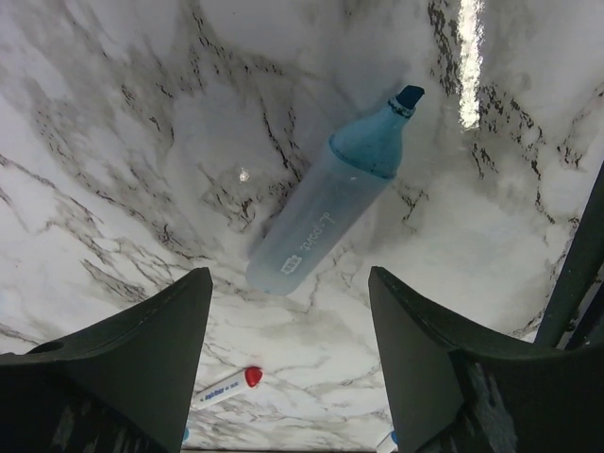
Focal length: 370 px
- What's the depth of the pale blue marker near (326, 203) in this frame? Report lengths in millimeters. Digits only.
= 116
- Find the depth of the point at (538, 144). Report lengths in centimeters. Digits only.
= 11.2
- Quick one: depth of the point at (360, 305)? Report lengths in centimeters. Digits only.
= 19.1
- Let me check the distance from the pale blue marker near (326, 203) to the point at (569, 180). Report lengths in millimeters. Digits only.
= 82
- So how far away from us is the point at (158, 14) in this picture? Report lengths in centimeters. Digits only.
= 8.8
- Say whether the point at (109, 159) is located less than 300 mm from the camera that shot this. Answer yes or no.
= Yes
